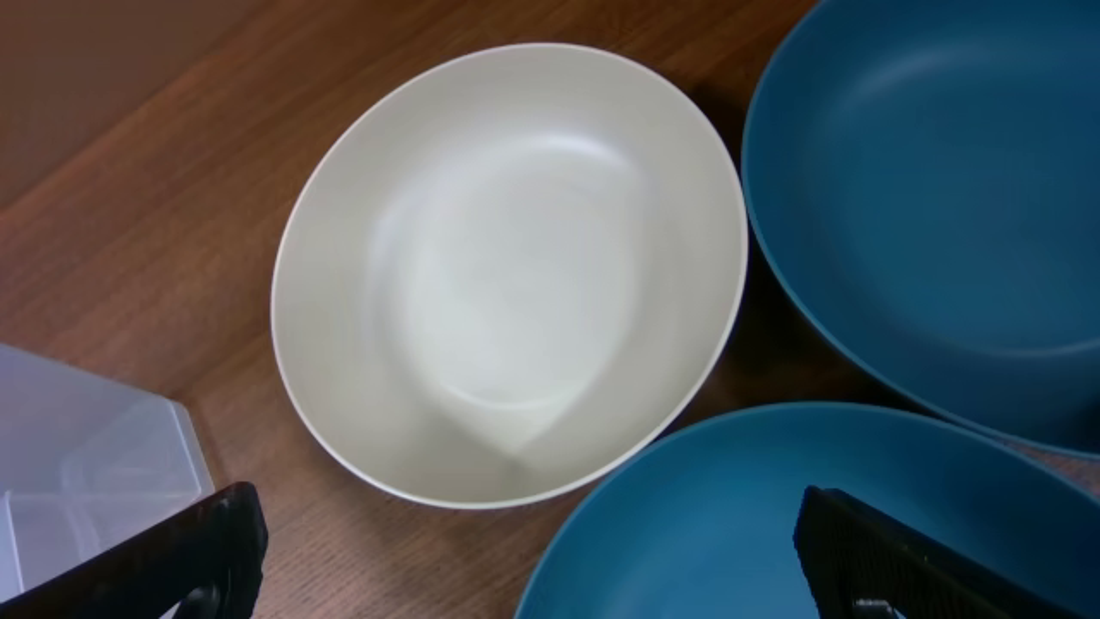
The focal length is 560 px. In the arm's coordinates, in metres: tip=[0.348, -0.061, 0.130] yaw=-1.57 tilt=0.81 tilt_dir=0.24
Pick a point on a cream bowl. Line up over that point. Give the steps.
Cream bowl: at (518, 277)
Going straight down, the gripper lands at: (622, 512)
Gap right in the image ≈ -0.050 m
Gap up in the image ≈ 0.108 m
Image right, in the arm's axes = (cos(yaw), sin(yaw)) = (cos(-1.57), sin(-1.57)) = (0.001, -1.000)
Image up, in the arm's axes = (-sin(yaw), cos(yaw)) = (1.000, 0.001)
Move = gap right · image right + gap up · image up = -0.050 · (0.001, -1.000) + 0.108 · (1.000, 0.001) = (0.108, 0.050) m
Target = tip + move = (0.348, -0.061) + (0.108, 0.050) = (0.456, -0.011) m
Distance to move = √(0.108² + 0.050²) = 0.119 m
Already lined up (within 0.02 m)? 0.119 ≥ 0.02, so no
